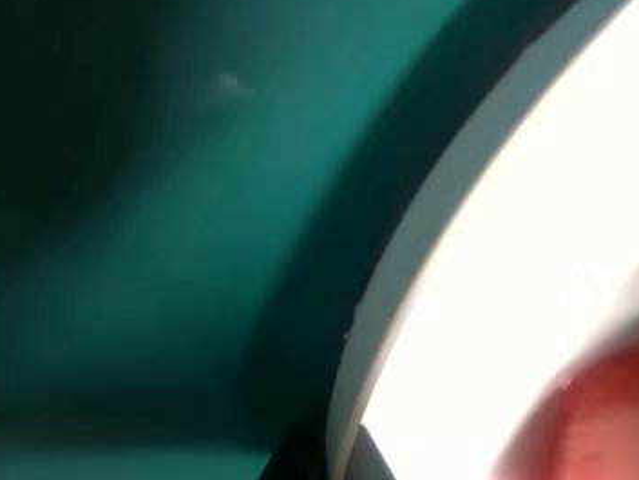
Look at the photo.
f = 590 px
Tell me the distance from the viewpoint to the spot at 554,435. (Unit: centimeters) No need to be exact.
12 centimeters
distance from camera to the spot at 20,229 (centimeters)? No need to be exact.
7 centimeters
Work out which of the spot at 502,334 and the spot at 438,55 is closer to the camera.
the spot at 438,55
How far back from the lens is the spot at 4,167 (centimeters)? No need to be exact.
7 centimeters
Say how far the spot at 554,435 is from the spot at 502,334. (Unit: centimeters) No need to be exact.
3 centimeters
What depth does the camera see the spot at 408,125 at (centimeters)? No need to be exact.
8 centimeters
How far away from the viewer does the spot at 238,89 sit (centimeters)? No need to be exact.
7 centimeters
